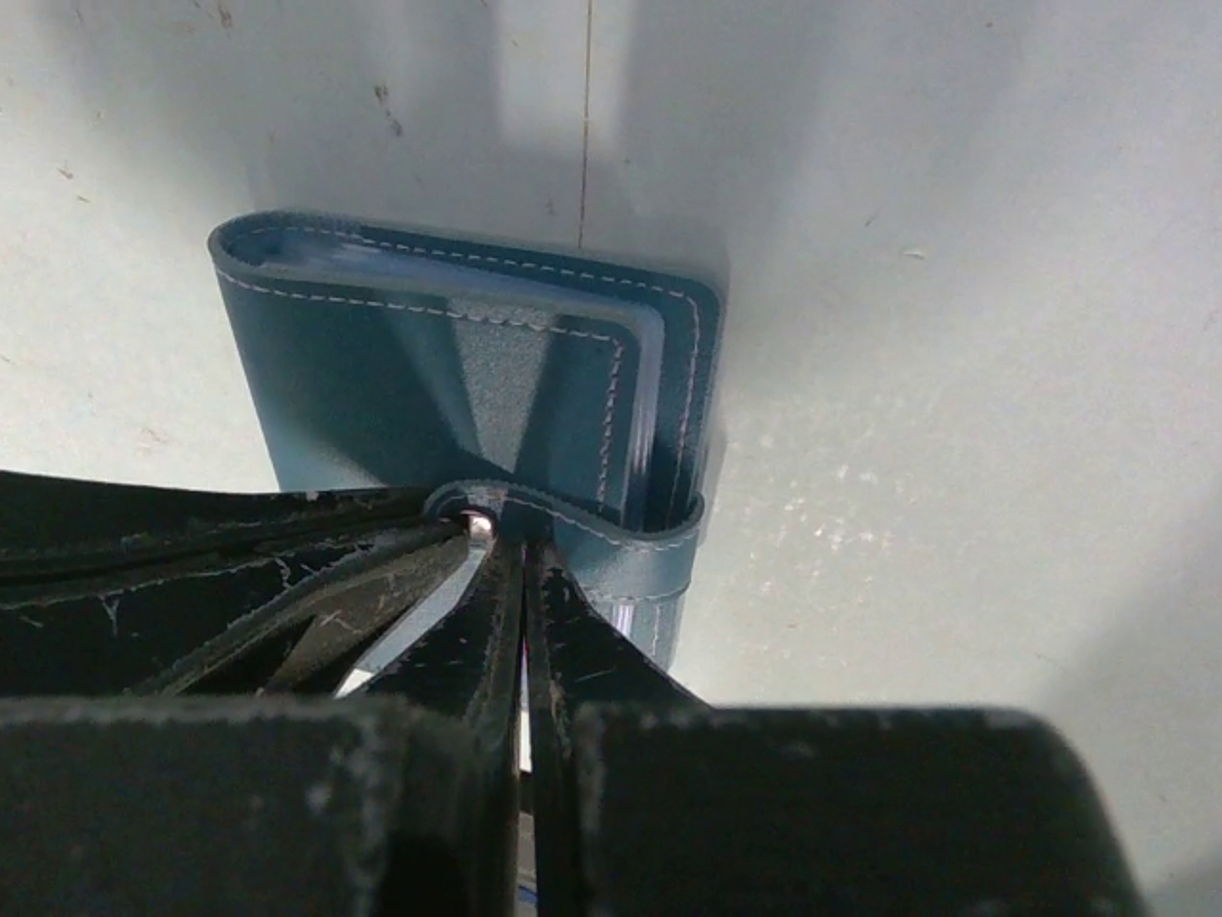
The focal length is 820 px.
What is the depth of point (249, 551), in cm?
10.8
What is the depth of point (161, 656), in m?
0.087
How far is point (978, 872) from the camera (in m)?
0.030
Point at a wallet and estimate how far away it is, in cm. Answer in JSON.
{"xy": [484, 371], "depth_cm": 12.4}
